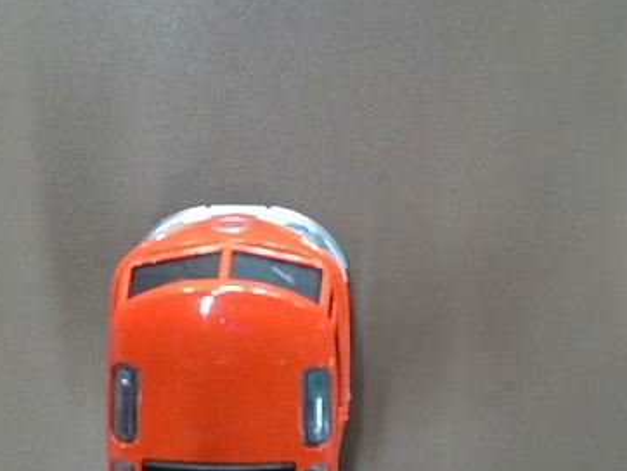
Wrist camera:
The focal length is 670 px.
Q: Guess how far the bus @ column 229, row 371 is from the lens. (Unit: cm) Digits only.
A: 10.7
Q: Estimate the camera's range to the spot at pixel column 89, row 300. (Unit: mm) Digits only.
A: 157
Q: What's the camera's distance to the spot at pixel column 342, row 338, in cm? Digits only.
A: 14.0
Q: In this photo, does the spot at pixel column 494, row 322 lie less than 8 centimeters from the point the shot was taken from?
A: no
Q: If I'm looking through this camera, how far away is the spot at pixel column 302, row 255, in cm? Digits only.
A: 11.5
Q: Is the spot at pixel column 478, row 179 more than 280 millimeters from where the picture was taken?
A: no
